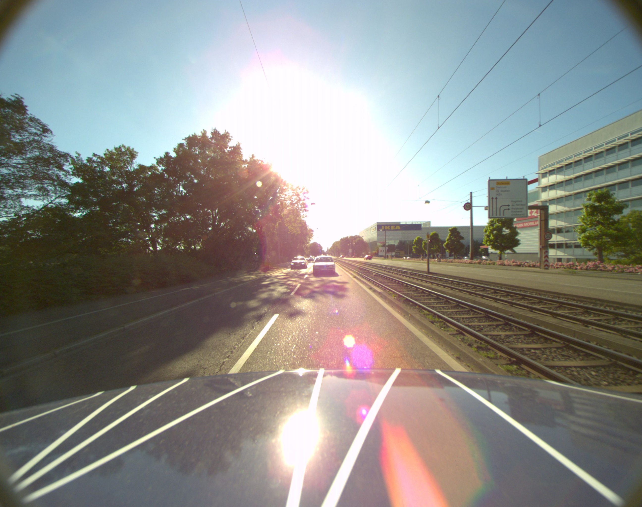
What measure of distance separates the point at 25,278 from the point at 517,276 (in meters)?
24.3

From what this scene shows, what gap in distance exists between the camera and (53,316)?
6.45 metres

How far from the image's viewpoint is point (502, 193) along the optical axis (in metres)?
20.1

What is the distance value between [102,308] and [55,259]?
13262 millimetres

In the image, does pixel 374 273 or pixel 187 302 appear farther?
pixel 374 273

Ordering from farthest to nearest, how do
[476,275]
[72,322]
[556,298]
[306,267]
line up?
[306,267] → [476,275] → [556,298] → [72,322]

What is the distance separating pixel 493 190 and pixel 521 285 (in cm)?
1208

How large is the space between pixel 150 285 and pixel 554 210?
239ft

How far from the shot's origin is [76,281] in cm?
774

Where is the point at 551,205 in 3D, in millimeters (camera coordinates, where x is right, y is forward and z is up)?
(53257, 52264, 11780)

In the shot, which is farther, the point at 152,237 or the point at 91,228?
the point at 152,237

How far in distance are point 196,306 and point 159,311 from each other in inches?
43.9

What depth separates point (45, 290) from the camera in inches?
272

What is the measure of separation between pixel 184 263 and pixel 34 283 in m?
7.41

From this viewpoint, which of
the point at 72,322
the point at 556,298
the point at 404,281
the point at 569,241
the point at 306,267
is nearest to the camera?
the point at 72,322

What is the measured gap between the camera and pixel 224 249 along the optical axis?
1974 centimetres

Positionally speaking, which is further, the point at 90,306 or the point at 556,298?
the point at 556,298

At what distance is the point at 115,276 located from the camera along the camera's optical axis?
922cm

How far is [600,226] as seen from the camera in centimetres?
1834

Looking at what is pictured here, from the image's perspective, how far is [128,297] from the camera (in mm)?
9514

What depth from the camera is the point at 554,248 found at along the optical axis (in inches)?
2039

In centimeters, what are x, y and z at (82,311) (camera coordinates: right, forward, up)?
(-744, 698, -173)

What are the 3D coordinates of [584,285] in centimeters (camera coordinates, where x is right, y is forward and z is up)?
(1335, 1148, -151)
